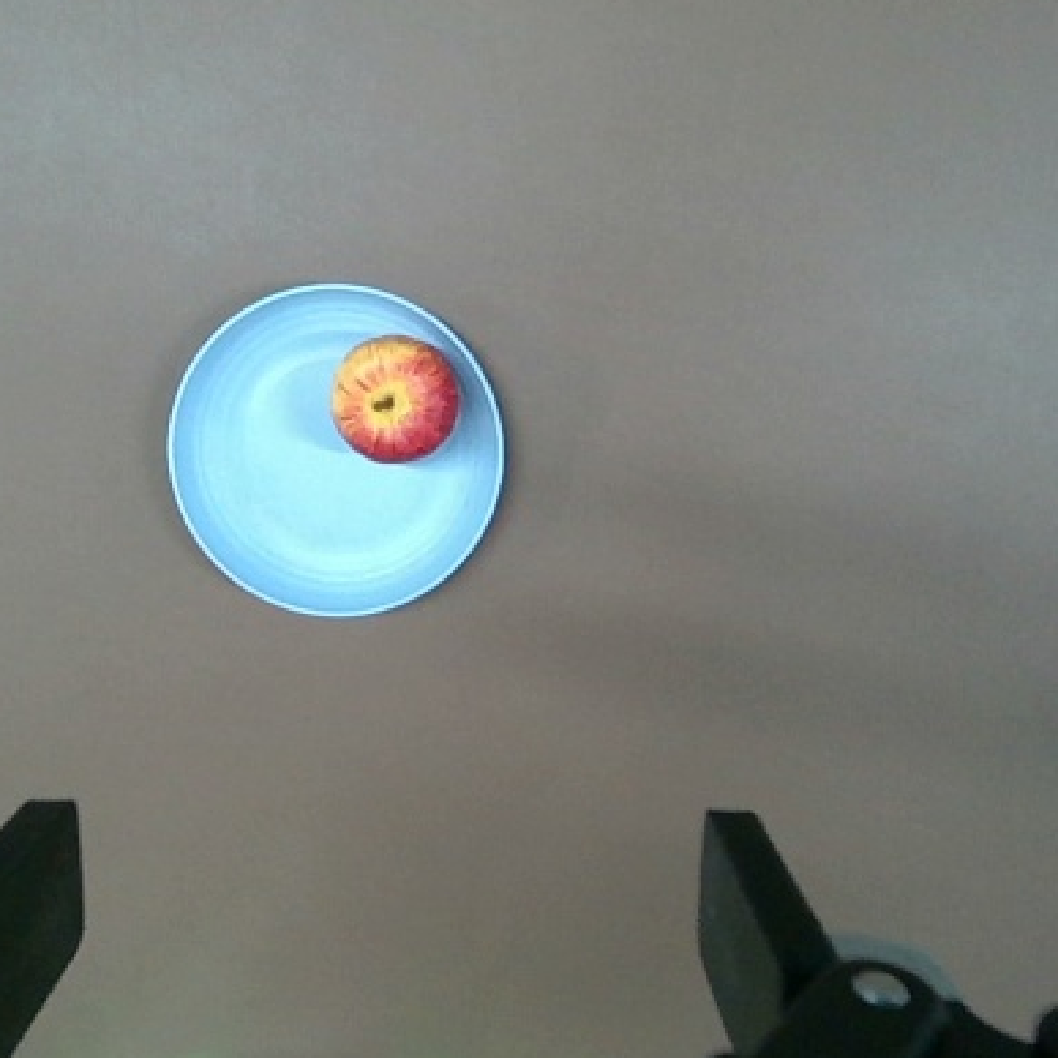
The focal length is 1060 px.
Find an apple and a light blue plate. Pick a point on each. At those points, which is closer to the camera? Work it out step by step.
Apple: at (399, 399), depth ≈ 58.7 cm
Light blue plate: at (314, 527), depth ≈ 65.5 cm
Comparison: 58.7 < 65.5
Answer: apple
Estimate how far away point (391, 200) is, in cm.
62.9
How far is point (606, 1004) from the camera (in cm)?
70.9
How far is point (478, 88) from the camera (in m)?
0.618
